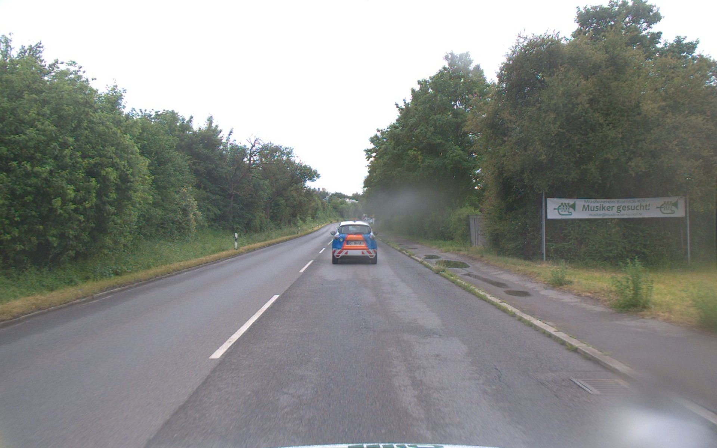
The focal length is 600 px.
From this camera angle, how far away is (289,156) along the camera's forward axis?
7309 centimetres

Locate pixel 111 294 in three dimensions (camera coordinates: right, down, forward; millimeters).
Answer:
(-6194, 1724, 14767)

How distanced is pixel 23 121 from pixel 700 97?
69.8 ft

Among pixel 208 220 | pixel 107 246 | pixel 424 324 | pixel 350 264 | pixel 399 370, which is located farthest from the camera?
pixel 208 220

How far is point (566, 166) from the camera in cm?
1983

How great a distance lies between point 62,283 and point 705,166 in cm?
2028

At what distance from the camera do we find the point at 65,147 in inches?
662

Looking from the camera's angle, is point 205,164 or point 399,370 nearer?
point 399,370

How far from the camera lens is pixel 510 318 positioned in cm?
1015

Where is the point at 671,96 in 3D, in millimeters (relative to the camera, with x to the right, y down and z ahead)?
(10333, -3970, 20278)

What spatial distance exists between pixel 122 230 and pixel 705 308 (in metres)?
16.5

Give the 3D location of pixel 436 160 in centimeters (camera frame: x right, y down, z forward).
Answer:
(557, -440, 4638)

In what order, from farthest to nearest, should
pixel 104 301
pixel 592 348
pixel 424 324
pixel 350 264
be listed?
pixel 350 264 > pixel 104 301 > pixel 424 324 > pixel 592 348

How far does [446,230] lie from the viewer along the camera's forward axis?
131 ft

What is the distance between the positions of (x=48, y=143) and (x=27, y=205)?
164cm

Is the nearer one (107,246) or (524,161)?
(107,246)

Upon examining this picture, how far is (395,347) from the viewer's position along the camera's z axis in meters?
7.70

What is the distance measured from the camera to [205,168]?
156ft

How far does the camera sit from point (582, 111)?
19202 millimetres

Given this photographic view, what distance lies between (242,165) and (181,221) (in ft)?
40.3

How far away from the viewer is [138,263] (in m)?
23.3

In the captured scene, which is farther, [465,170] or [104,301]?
[465,170]

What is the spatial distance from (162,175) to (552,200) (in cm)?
1952
